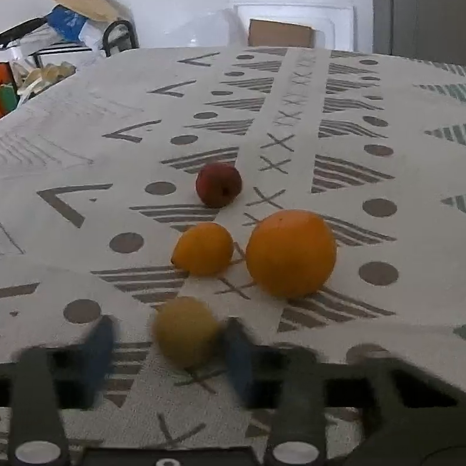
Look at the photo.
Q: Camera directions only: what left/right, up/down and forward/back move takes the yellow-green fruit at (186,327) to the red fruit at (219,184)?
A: Right 2.1 cm; up 5.2 cm; forward 9.7 cm.
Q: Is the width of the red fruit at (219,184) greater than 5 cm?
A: No.
